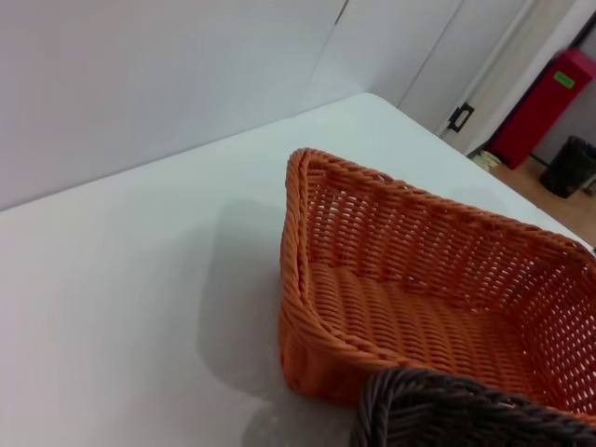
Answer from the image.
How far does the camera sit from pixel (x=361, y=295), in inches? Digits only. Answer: 18.3
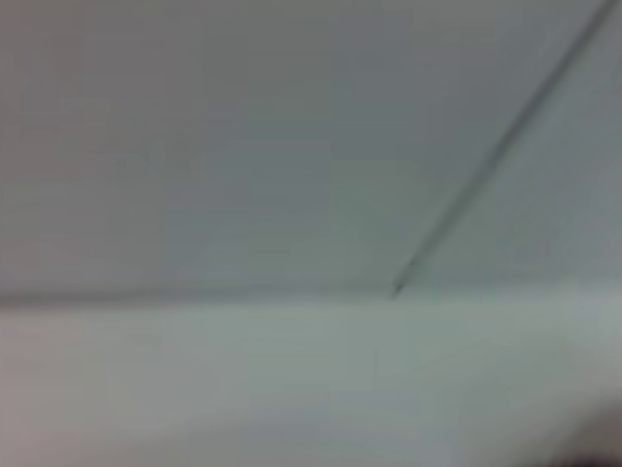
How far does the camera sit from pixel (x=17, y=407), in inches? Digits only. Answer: 14.3
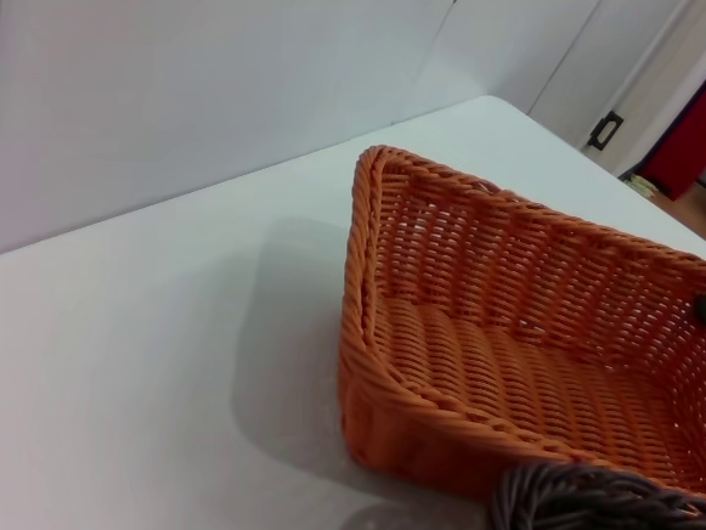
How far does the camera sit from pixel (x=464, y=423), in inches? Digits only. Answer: 12.1
